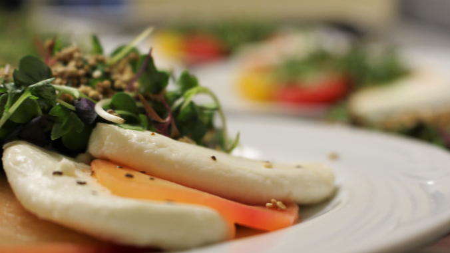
The orange tomato slice at pixel [188, 195] is how far from the camera?
A) 0.582 metres B) 0.232 metres C) 0.146 metres D) 0.367 metres
B

Please tell me the depth of the slice of white cheese at pixel [212, 169] as seen from the camera.
A) 0.416 metres B) 0.243 metres C) 0.713 metres
B

What's the distance between the red tomato slice at pixel [315, 91] and the slice of white cheese at pixel [212, 169]?
A) 1.209 metres B) 0.737 metres C) 0.449 metres D) 0.274 metres
D

How much distance separates the camera from the red tomato slice at pixel [315, 91]?
A) 2.379 metres B) 1.099 metres C) 0.234 metres D) 0.508 metres
D

Which has the lower depth value, pixel [90, 222] or the plated appetizer at pixel [337, 74]?
A) the plated appetizer at pixel [337, 74] B) pixel [90, 222]
B

What's the as-the-crow-flies distance from the microgreen sprout at pixel [220, 112] to the plated appetizer at pixel [337, 74]?
A) 0.270 metres B) 0.134 metres C) 0.066 metres D) 0.033 metres
A

